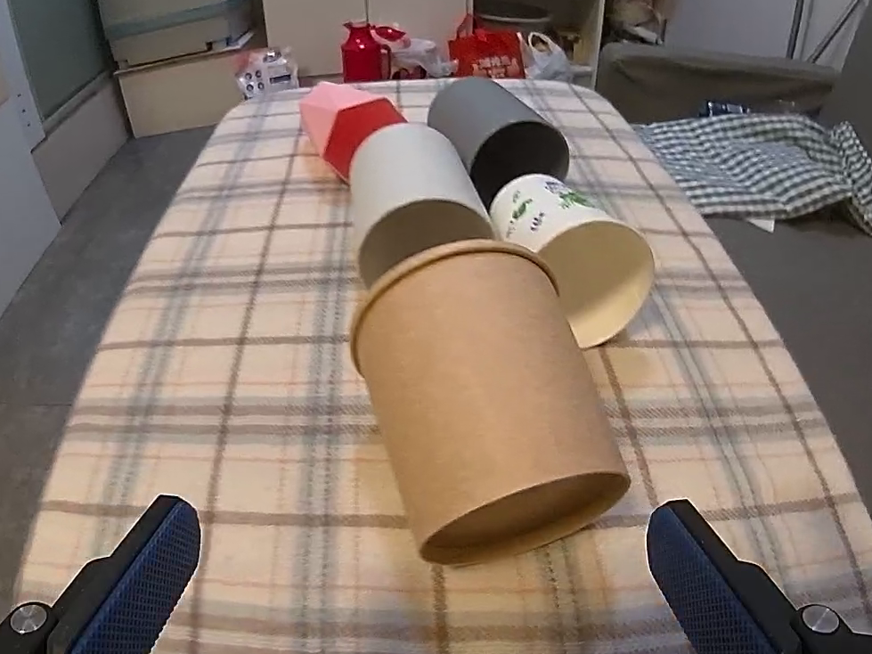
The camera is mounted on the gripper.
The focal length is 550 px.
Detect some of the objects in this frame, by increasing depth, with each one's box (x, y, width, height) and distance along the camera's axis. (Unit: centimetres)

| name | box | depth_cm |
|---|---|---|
| brown paper cup | [351, 240, 279, 324] | 15.2 |
| white paper cup | [490, 174, 165, 174] | 24.7 |
| light gray cup | [350, 123, 142, 164] | 24.8 |
| light gray cup | [428, 77, 141, 131] | 31.6 |
| red kettle | [341, 22, 51, 61] | 142.0 |
| red shopping bag | [448, 15, 77, 63] | 157.5 |

